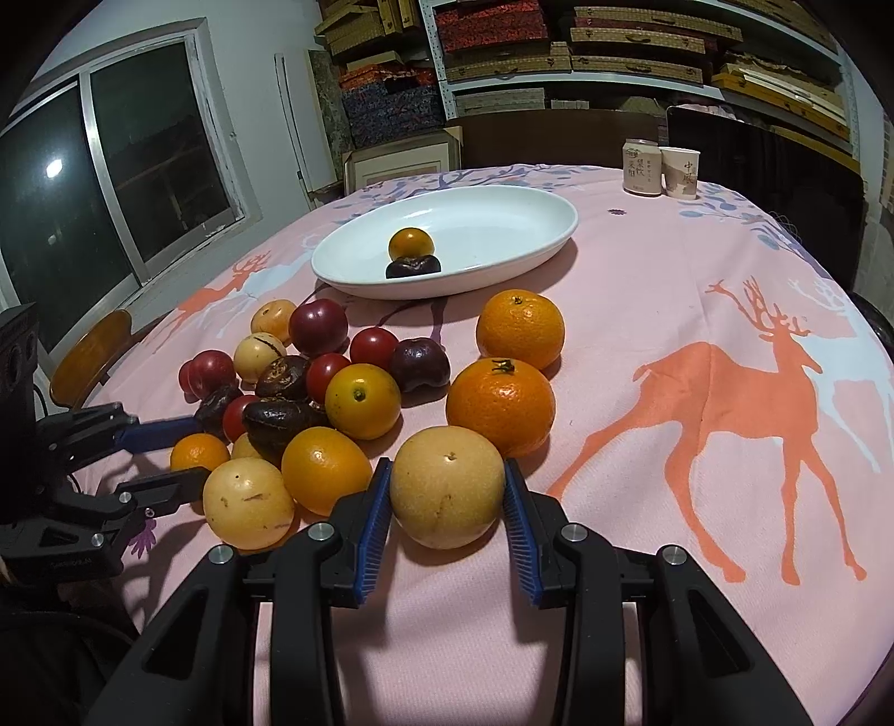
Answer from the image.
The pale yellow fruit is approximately 36 mm in width.
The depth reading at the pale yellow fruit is 96 mm.
